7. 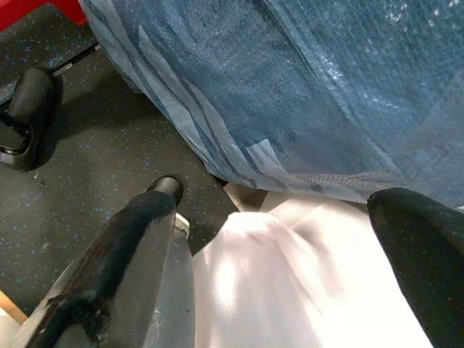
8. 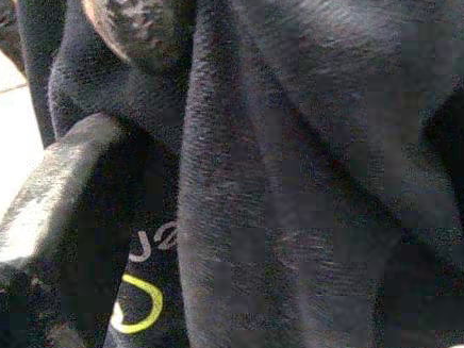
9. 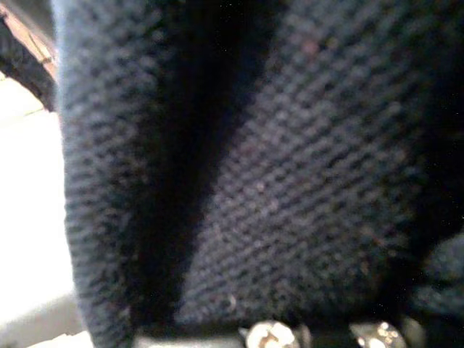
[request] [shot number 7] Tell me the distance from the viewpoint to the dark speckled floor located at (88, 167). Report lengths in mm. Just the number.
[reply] 601
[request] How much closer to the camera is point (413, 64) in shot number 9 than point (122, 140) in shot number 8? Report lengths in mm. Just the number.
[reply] 33
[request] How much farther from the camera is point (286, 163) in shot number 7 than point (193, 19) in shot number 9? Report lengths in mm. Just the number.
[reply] 173
